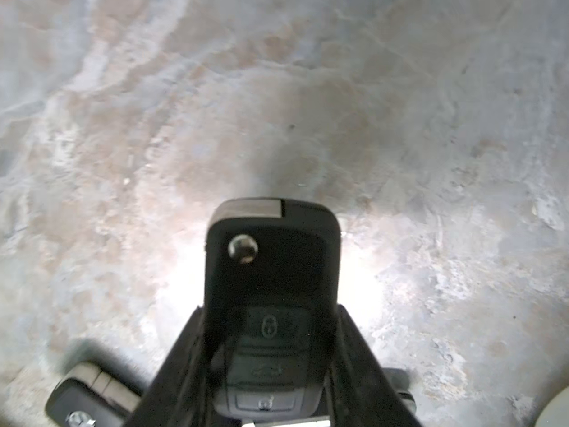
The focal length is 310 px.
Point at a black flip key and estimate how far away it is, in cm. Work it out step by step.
Pixel: (271, 282)
Endpoints: (265, 419), (275, 199)
Size in pixels = √((275 − 265)² + (419 − 199)²) = 220 px
Actual size ≈ 5.9 cm
Depth = focal length × actual size ÷ size in pixels = 310 × 5.9 ÷ 220 = 8.3 cm
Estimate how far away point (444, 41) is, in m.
0.10
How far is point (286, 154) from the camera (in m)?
0.12
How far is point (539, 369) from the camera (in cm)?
13.0
